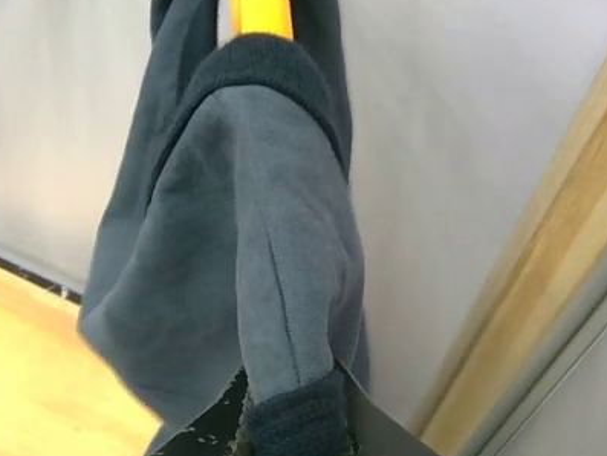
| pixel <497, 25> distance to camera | 12.5 inches. |
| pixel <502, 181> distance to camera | 14.6 inches. |
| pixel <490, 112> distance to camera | 13.6 inches. |
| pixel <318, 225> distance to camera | 4.2 inches. |
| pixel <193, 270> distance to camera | 6.1 inches. |
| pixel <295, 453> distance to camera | 3.3 inches. |
